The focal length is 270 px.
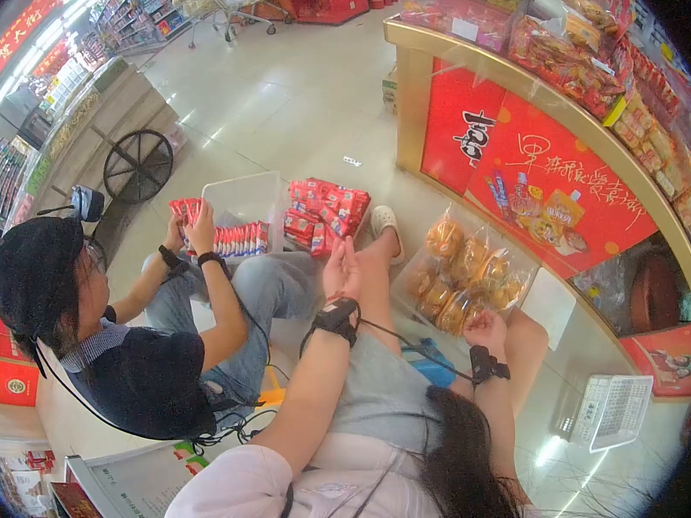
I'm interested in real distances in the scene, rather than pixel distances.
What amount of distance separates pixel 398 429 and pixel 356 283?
0.28 meters

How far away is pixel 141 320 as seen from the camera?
0.60m

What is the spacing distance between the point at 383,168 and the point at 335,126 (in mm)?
367

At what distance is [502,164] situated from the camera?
28.42 inches

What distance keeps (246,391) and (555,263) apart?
124.2 cm

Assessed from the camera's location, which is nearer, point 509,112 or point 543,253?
point 509,112

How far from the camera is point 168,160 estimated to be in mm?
1322

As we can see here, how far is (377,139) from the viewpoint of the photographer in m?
1.24

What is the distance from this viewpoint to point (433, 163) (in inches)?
40.25

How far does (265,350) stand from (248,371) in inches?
2.85

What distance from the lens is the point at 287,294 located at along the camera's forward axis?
67.7 cm

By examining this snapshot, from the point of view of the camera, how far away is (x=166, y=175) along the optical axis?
1375 mm

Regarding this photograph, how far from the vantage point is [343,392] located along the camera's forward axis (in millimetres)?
395

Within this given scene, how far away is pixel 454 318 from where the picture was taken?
2.118 ft

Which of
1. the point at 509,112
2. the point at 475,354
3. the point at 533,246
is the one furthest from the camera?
the point at 533,246

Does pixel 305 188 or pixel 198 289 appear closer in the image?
pixel 198 289

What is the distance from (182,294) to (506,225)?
1.24 m

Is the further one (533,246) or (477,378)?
(533,246)

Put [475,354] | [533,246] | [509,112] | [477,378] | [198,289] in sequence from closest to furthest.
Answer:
[477,378], [475,354], [509,112], [198,289], [533,246]

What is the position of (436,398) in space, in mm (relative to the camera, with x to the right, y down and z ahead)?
(157, 233, 384)

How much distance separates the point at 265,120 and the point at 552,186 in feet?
4.92

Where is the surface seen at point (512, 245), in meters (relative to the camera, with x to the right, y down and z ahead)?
(0.758, -0.060, 1.028)

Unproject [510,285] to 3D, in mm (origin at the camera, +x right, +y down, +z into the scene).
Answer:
(407, 65, 559)
